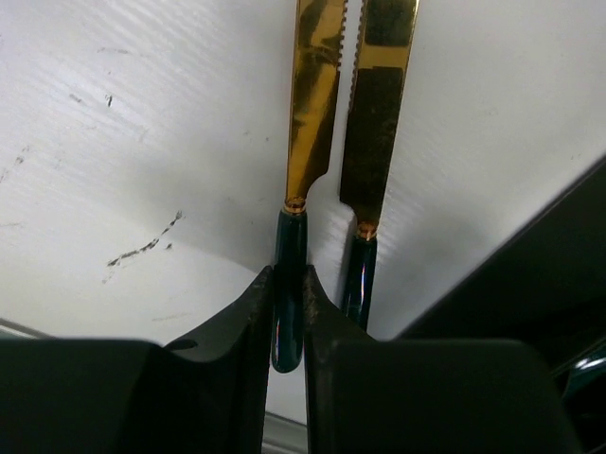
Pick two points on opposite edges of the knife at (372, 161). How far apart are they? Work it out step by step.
Physical size ≈ 1.5 cm
Endpoints: (344, 157), (389, 164)
Size in pixels = √((389 − 344)² + (164 − 157)²) = 46 px
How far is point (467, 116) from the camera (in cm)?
12.0
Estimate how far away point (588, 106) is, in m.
0.120
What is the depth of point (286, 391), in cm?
19.2
